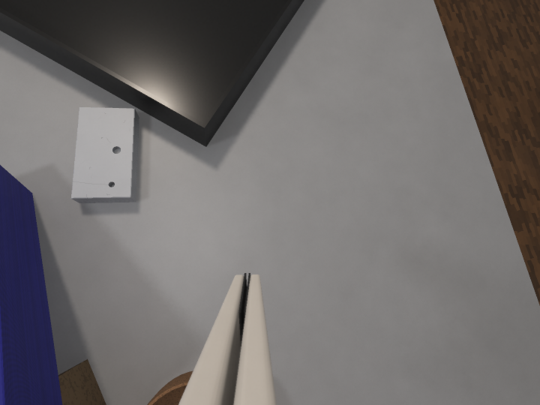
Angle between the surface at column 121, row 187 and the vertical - 90°
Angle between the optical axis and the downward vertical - 17°
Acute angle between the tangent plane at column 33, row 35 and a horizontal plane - 89°
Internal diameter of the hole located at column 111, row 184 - 0.5 centimetres
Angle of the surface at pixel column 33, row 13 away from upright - 90°
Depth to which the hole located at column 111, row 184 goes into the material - 0.7 centimetres
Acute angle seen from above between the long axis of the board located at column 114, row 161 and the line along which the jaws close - 88°
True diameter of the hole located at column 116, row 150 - 0.7 centimetres
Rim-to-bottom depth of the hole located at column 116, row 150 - 0.5 centimetres
